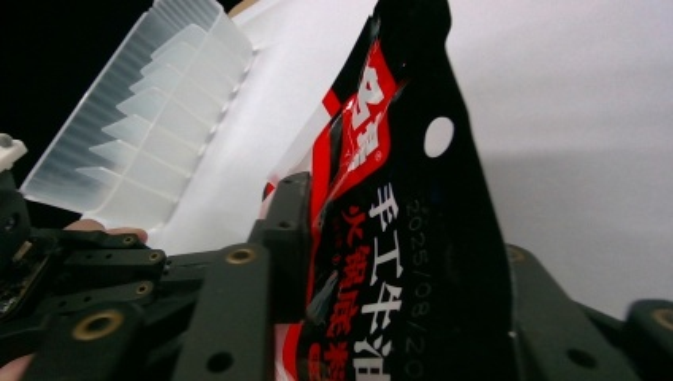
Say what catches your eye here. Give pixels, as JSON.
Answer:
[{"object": "ribbed container", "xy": [135, 143]}]

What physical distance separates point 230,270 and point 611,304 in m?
0.09

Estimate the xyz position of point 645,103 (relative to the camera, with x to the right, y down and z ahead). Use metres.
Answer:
(0.091, -0.025, 0.101)

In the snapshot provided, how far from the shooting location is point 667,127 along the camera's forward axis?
9.5 centimetres

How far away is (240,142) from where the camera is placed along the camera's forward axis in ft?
0.92

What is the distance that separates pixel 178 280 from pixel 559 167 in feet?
0.53

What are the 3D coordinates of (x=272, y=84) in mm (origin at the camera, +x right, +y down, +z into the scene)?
(-54, -90, 294)

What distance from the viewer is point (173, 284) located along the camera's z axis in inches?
6.31

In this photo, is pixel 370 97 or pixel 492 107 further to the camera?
pixel 492 107

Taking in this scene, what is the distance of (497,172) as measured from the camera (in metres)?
0.12

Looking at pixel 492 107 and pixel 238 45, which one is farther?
pixel 238 45

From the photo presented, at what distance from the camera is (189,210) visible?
282 mm

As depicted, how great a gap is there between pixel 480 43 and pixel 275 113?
154mm

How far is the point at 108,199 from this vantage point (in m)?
0.26

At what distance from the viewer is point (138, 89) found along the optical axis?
1.270 feet

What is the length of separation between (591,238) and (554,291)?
0.136ft

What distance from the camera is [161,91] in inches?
15.16

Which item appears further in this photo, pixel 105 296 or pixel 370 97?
pixel 105 296
